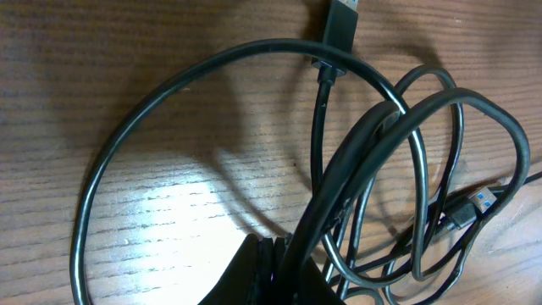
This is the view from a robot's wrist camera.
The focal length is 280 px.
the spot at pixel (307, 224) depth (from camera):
7 cm
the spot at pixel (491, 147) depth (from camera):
19 cm
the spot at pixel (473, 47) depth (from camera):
16 cm
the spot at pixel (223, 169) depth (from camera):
12 cm
